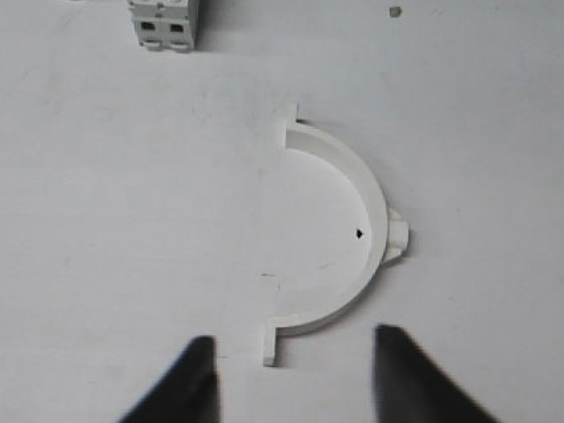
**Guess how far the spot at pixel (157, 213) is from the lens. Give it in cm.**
Around 37.3 centimetres.

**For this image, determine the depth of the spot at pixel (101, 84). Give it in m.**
Around 0.408 metres.

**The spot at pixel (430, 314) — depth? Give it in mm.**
Around 353 millimetres.

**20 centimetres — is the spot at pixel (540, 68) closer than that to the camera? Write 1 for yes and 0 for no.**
0

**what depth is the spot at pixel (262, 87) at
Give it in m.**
Around 0.412 metres.

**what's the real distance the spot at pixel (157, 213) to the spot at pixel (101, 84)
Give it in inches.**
Around 3.8 inches.

